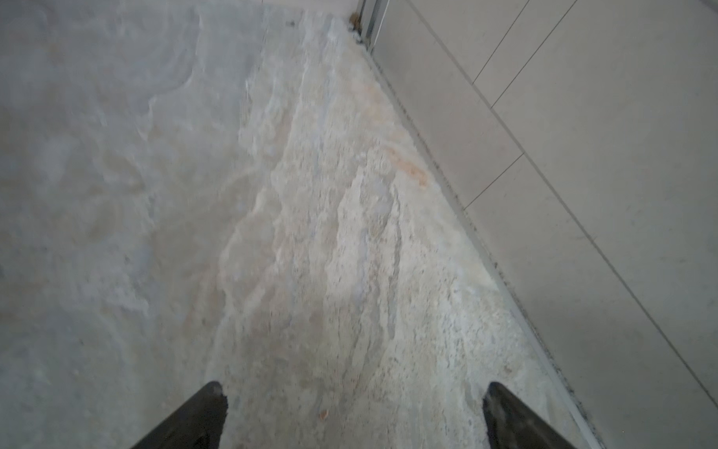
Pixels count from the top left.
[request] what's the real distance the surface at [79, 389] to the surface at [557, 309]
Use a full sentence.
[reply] Between the surface at [79, 389] and the surface at [557, 309], the distance is 353 millimetres.
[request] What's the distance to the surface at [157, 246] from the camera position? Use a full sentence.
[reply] Relative to the camera, the surface at [157, 246] sits at a depth of 159 millimetres.
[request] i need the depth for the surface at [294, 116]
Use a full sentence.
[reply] Along the camera's viewing axis, the surface at [294, 116] is 261 millimetres out.
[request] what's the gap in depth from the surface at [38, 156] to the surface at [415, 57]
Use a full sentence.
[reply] Measured from the camera, the surface at [415, 57] sits behind the surface at [38, 156] by 221 millimetres.
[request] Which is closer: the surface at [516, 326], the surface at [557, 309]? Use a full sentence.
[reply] In this photo, of the surface at [516, 326] and the surface at [557, 309], the one closer to the camera is the surface at [516, 326].
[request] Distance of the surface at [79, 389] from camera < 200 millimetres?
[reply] Yes
